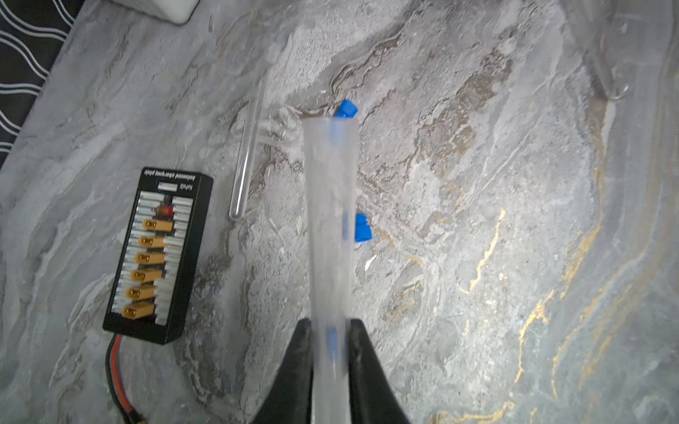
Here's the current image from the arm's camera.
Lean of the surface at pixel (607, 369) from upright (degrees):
90°
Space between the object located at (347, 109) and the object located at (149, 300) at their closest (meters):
0.132 m
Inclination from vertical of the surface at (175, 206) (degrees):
85°
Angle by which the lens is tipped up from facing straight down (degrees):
12°
